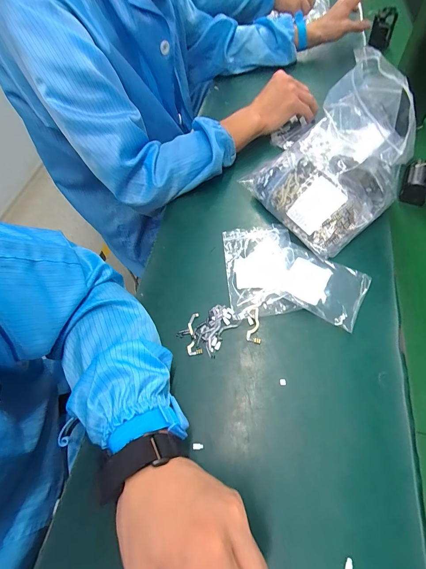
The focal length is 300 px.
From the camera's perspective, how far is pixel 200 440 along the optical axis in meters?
0.313

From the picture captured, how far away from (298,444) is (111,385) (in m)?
0.198

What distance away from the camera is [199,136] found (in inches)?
18.92

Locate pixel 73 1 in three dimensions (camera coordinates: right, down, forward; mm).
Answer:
(-172, -349, 365)

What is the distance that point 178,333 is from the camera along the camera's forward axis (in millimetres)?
378

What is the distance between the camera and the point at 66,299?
311mm

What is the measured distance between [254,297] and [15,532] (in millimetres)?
358

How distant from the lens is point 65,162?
59.4 centimetres

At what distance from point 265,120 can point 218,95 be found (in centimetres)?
26.9

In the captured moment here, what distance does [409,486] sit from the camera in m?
0.272

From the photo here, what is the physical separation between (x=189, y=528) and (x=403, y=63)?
0.488m

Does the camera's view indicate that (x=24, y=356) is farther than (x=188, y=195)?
No

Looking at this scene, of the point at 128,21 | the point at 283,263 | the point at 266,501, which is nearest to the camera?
the point at 266,501

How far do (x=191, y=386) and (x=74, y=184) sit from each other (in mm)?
534

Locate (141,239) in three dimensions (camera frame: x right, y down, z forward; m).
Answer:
(-0.172, -0.108, 0.709)

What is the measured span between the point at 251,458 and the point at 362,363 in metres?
0.162

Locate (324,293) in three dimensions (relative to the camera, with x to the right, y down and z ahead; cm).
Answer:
(14.2, 1.1, 37.7)

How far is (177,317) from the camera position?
1.278 feet

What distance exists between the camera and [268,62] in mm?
679

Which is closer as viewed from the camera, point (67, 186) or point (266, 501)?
point (266, 501)

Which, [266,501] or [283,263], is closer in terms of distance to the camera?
[266,501]

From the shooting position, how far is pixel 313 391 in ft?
1.076

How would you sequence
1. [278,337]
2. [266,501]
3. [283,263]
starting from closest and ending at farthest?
[266,501] < [278,337] < [283,263]
